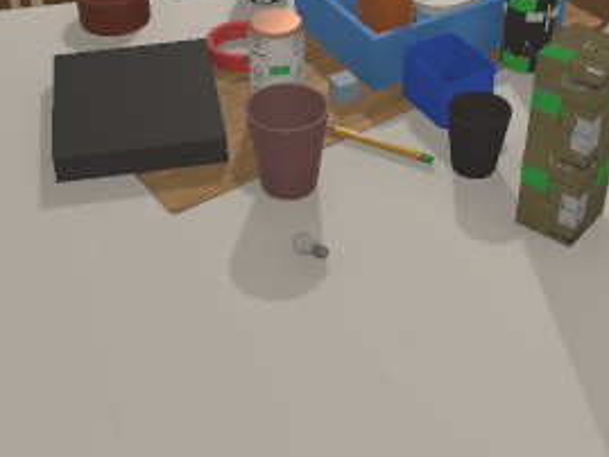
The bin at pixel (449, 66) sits 4.5 ft from the camera.
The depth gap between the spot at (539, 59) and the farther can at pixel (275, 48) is 0.7 ft.
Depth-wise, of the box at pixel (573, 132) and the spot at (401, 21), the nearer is the box at pixel (573, 132).
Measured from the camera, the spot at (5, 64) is 4.7 ft away.
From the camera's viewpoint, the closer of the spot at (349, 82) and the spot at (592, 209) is the spot at (592, 209).
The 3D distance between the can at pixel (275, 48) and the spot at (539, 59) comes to 1.1 ft.
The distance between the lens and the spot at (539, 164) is 3.7 ft.
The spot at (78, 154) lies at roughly 4.0 ft from the camera.
